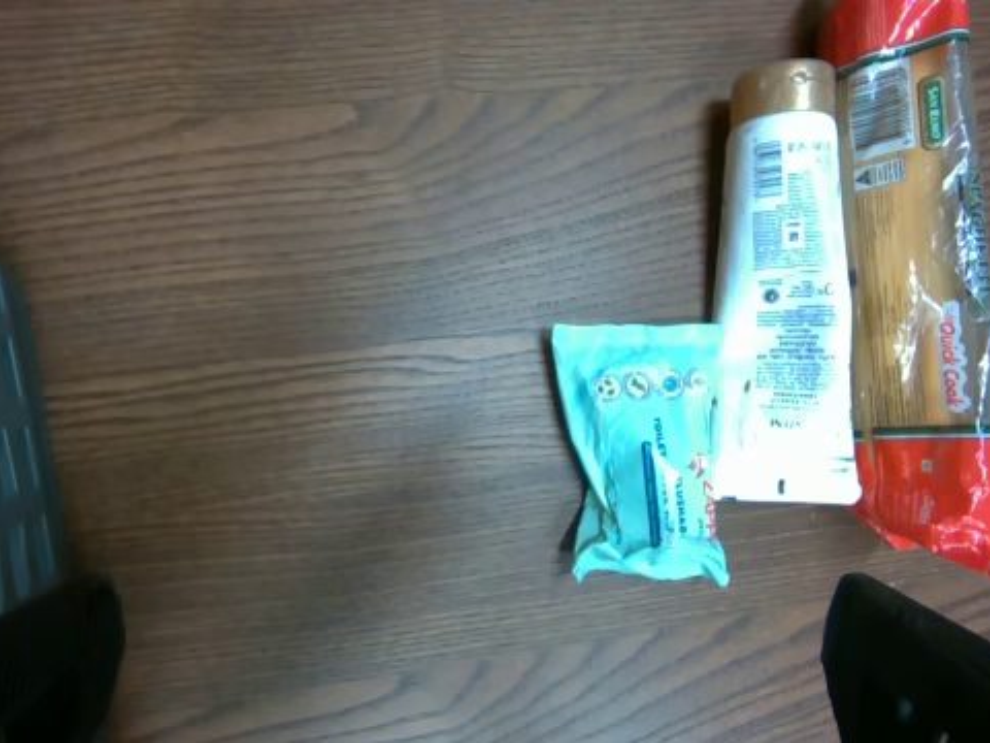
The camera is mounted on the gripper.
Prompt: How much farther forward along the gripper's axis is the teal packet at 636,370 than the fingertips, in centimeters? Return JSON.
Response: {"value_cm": 22.3}

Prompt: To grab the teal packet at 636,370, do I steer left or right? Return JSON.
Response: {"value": "right"}

